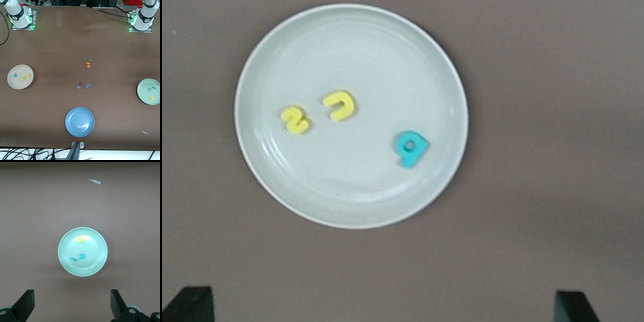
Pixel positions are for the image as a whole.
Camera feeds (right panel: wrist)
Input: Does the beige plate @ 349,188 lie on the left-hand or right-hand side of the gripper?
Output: Left, judging by the image.
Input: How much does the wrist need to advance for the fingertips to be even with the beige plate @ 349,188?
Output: I'd say 36.0 cm.
